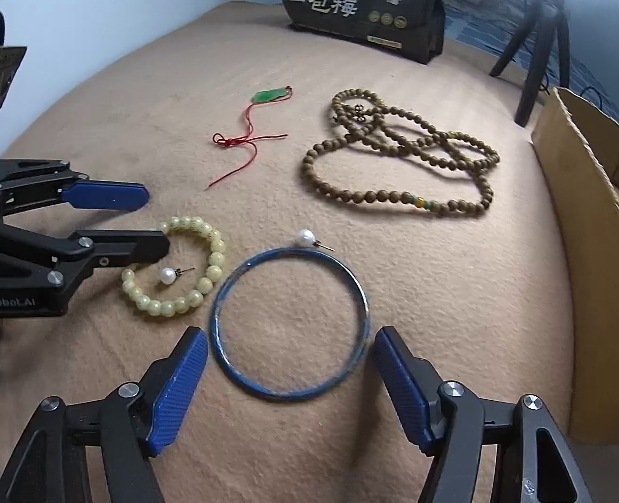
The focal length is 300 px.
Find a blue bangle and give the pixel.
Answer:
(290,321)

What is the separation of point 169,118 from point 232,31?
277 mm

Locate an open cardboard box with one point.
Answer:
(613, 242)

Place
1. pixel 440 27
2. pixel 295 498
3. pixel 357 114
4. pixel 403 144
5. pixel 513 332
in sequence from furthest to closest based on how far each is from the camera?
pixel 440 27
pixel 357 114
pixel 403 144
pixel 513 332
pixel 295 498

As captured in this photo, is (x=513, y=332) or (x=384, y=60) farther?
(x=384, y=60)

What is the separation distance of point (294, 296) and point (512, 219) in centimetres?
14.2

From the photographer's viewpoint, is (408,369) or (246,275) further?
(246,275)

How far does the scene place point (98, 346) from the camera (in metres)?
0.117

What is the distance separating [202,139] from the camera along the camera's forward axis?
19.8 centimetres

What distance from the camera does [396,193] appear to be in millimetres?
149

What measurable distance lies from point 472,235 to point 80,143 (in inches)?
13.54

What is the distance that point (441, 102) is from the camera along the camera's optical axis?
0.227 metres

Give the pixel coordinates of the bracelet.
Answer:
(175, 266)

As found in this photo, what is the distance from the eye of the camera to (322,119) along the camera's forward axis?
0.674 feet

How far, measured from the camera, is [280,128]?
0.656 feet

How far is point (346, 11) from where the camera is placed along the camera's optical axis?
0.964ft

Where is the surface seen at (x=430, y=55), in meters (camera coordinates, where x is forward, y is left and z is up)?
(0.289, -0.157, 0.247)

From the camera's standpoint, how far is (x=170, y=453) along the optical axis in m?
0.092

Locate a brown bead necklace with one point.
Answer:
[398, 153]

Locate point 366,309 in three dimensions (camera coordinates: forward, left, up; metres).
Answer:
(0.125, -0.025, -0.025)

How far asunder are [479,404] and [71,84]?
0.610 meters
